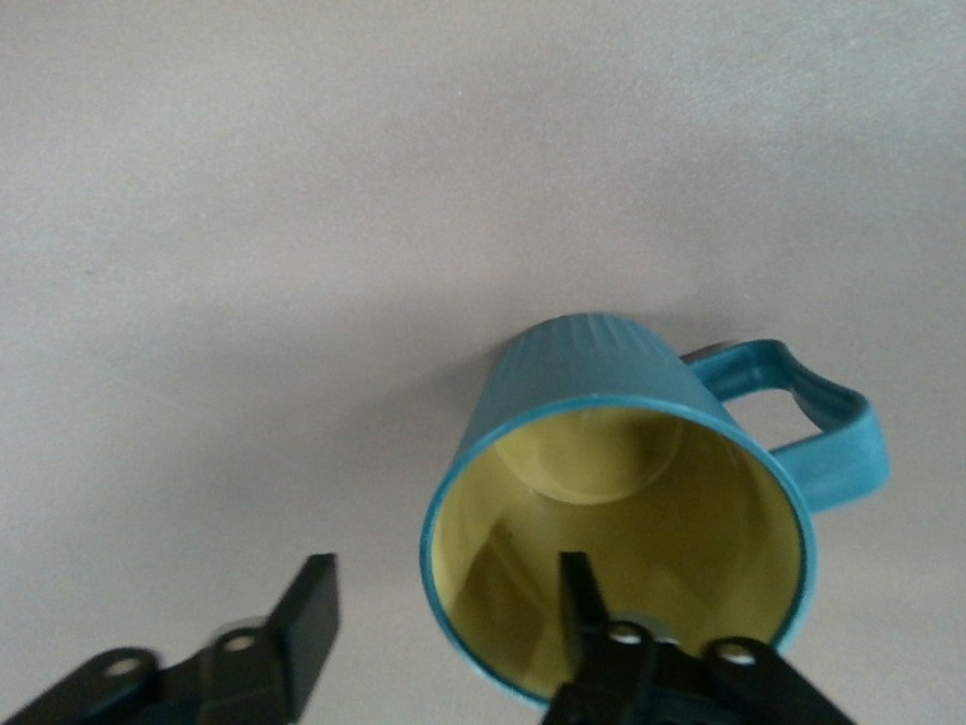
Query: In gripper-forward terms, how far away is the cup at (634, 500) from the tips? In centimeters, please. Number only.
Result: 3.9
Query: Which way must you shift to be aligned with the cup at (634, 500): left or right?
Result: right
